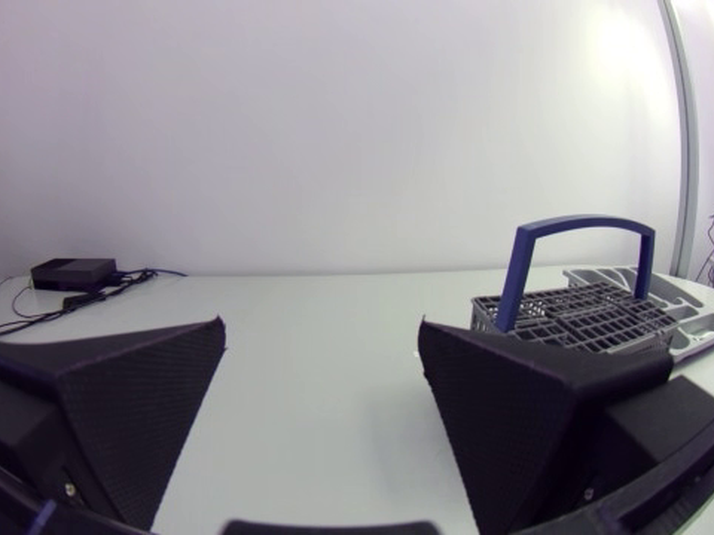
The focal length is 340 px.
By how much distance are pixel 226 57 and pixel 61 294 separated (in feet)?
2.285

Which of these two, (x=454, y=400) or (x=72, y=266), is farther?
(x=72, y=266)

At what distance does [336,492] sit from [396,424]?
0.107 metres

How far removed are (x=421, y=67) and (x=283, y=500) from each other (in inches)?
33.25

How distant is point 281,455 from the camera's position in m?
0.275

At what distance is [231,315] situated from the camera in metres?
0.566

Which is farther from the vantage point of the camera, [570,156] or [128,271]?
[570,156]

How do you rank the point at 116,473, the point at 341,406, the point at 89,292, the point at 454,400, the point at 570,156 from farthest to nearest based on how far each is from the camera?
the point at 570,156 > the point at 89,292 > the point at 341,406 > the point at 454,400 > the point at 116,473

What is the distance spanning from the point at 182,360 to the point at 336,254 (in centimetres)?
73.3

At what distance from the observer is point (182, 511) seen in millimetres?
191

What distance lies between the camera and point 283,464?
264 millimetres

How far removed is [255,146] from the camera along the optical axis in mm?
709

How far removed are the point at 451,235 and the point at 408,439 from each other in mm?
611

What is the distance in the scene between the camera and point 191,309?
57.9 centimetres

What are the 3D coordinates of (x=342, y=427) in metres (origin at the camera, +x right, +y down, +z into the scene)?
(-0.012, 0.164, 0.319)

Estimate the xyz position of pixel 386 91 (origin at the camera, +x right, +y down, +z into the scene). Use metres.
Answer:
(0.074, -0.406, 0.705)

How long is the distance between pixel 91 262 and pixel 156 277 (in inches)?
7.22

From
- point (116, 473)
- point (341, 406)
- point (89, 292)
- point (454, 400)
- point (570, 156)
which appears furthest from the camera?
point (570, 156)

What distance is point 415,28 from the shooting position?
66.2cm

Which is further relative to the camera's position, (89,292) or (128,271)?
(128,271)

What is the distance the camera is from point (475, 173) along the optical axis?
78.8 cm

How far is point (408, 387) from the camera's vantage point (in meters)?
0.386

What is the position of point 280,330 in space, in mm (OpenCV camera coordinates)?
(-121, 102, 523)
